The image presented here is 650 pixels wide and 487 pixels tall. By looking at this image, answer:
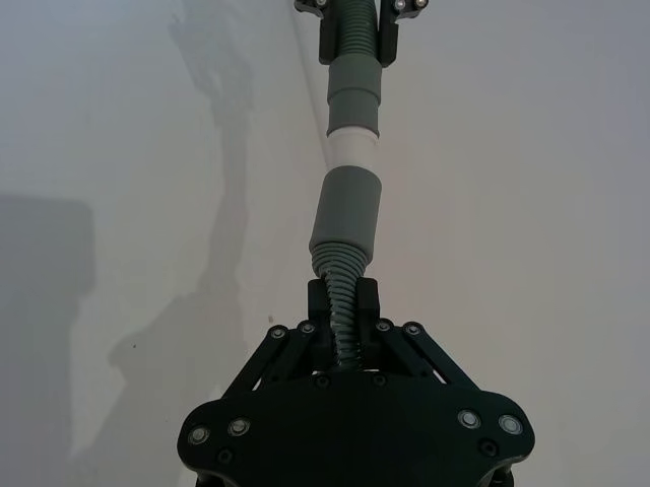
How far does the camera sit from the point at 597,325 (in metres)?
0.336

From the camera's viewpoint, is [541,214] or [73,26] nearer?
[73,26]

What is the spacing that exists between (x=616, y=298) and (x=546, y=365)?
3.21 inches

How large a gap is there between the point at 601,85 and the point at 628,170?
0.287 ft

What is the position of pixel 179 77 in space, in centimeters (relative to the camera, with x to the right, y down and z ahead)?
(-10.1, -11.4, 27.2)

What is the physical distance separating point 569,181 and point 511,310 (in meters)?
0.132

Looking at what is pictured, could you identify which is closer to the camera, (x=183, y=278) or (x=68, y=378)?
(x=68, y=378)

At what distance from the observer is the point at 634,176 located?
1.116 feet

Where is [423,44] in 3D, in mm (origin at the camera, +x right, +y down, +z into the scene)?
(115, -239, 474)

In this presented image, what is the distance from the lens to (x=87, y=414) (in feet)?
0.552

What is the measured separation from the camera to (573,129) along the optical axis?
373mm

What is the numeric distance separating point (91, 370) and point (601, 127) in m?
0.432

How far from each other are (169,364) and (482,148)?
365 mm

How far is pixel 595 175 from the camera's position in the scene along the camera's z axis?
14.00 inches

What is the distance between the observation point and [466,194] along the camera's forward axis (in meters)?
0.422

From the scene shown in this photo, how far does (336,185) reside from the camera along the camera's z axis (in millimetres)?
178

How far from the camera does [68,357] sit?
6.67 inches

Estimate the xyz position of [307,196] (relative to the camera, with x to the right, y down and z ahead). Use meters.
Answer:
(-0.018, -0.041, 0.353)

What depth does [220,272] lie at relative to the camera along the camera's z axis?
0.817 ft

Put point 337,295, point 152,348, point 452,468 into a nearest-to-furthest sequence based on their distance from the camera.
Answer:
point 452,468, point 337,295, point 152,348

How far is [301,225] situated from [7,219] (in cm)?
20.0

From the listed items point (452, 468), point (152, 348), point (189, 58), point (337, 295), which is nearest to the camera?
point (452, 468)

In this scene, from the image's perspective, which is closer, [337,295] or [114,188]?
[337,295]
